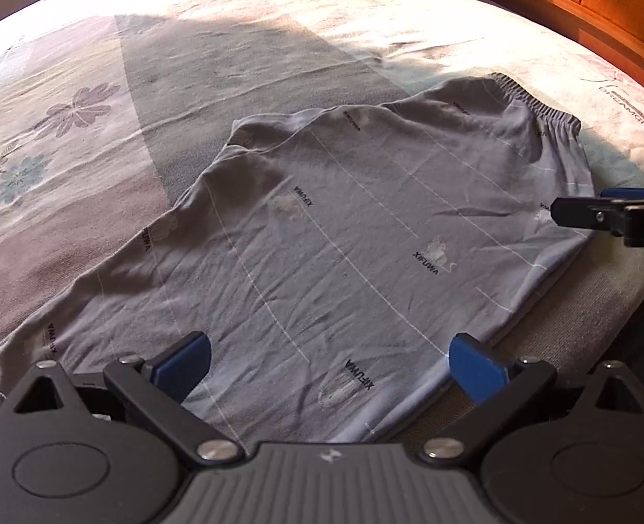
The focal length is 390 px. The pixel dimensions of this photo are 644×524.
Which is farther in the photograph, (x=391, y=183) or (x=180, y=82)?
(x=180, y=82)

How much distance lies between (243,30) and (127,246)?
1.227 feet

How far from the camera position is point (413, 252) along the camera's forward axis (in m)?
0.232

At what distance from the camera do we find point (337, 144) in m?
0.282

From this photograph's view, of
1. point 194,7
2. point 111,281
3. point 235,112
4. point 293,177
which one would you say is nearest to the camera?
point 111,281

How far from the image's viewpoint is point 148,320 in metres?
0.198

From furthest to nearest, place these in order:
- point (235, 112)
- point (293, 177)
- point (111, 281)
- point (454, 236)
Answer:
point (235, 112), point (293, 177), point (454, 236), point (111, 281)

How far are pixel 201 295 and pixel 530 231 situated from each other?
22.3 centimetres

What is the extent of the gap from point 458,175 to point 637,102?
16.60 inches

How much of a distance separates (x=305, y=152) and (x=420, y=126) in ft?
0.342

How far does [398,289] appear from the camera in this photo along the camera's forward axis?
21.7 cm

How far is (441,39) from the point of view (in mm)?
446

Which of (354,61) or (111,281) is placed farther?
(354,61)

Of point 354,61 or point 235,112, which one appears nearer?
point 235,112

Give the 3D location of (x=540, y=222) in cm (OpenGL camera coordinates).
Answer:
(16.0, 2.7, -25.0)

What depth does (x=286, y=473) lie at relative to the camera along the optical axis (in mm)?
58

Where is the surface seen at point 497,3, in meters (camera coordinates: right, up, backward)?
(0.372, 0.546, -0.620)

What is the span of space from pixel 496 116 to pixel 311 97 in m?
0.175

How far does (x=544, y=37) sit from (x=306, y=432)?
0.693 m

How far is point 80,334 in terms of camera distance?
0.614 feet

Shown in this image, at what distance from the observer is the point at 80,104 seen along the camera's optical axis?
34.7 cm

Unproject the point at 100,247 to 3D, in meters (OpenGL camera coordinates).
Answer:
(-0.152, 0.009, -0.233)

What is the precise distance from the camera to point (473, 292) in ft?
0.709
